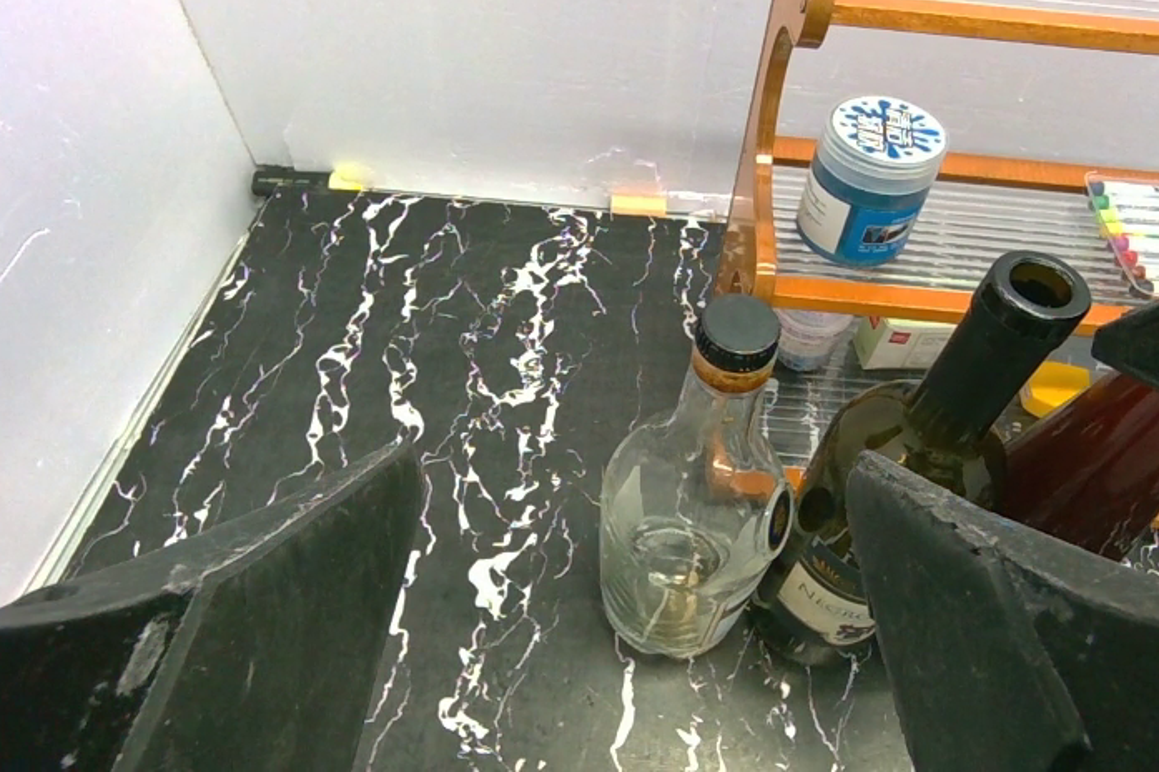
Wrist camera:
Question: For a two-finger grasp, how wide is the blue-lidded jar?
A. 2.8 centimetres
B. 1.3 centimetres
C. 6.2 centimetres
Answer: C

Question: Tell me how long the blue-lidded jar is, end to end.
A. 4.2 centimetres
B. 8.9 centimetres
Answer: B

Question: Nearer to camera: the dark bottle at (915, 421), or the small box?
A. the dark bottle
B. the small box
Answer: A

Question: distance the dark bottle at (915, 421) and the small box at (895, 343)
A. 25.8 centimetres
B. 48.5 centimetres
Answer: A

